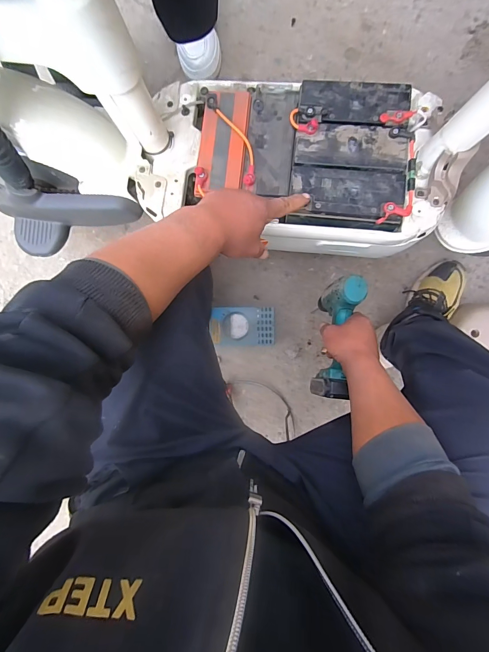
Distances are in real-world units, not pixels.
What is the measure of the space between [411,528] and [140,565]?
220mm

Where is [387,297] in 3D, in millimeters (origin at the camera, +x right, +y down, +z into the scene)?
(339, -68, 788)

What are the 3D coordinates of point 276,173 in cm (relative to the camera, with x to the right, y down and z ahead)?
(5.1, -23.8, 51.8)

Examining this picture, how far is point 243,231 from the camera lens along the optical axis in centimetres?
37.4

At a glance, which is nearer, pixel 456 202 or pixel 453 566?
pixel 453 566

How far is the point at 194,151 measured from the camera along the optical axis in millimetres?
552

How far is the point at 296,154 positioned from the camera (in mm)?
521

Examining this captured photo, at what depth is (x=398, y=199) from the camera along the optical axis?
504mm

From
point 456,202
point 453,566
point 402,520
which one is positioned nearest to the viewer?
point 453,566

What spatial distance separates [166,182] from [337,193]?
0.903 feet

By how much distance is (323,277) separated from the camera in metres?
0.799

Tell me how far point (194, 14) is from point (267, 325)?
2.277 feet

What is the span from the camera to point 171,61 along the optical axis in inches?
32.18

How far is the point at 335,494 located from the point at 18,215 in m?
0.724

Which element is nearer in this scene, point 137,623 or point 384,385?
point 137,623

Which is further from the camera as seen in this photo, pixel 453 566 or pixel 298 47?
pixel 298 47

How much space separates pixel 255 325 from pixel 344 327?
30.4cm

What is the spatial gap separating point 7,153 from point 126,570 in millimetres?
563

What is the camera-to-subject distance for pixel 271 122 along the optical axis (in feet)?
1.738

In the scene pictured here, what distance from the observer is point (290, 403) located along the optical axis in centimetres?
81.9

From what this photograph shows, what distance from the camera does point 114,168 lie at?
0.587m

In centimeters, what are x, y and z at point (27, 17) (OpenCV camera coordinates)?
(-22.5, -32.0, 34.4)

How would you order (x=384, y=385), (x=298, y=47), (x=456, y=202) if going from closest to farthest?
(x=384, y=385), (x=456, y=202), (x=298, y=47)
